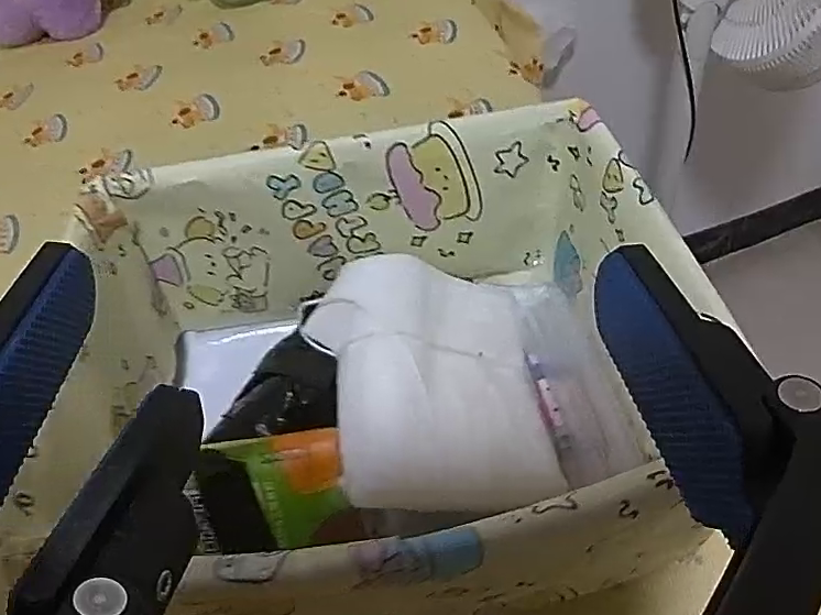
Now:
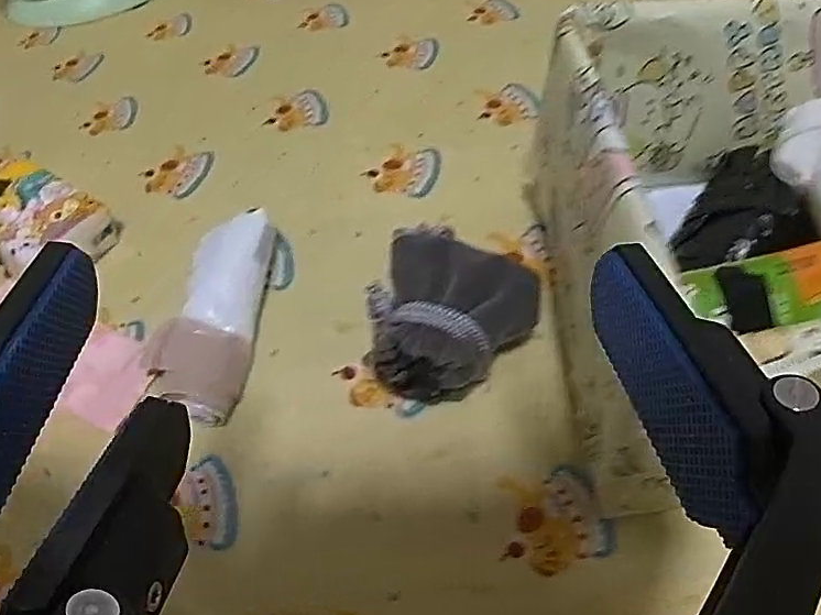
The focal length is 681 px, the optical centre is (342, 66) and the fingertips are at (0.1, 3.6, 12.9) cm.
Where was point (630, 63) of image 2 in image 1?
[170, 224]
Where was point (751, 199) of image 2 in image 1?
[294, 365]
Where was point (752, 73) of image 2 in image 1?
[318, 219]
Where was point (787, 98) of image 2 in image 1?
[379, 238]
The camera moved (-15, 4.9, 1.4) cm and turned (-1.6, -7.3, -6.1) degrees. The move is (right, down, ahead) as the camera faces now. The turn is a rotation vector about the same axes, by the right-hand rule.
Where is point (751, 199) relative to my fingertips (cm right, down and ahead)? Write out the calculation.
In image 1: (294, 365)
Lens distortion: too large to triangulate
Depth ≈ 21.6 cm
Right of the camera ≈ 15.2 cm
Down from the camera ≈ 4.9 cm
From the fingertips = (right, down, depth) - fingertips = (15.2, 4.9, 21.6) - (0.1, 3.6, 12.9) = (15.1, 1.3, 8.7) cm
Is that point where the fingertips would close? no
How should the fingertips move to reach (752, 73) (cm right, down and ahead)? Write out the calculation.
In image 1: (318, 219)
Lens distortion: too large to triangulate
Depth ≈ 24.2 cm
Right of the camera ≈ 16.8 cm
Down from the camera ≈ 0.3 cm
From the fingertips = (right, down, depth) - fingertips = (16.8, 0.3, 24.2) - (0.1, 3.6, 12.9) = (16.7, -3.3, 11.3) cm
Is that point where the fingertips would close? no
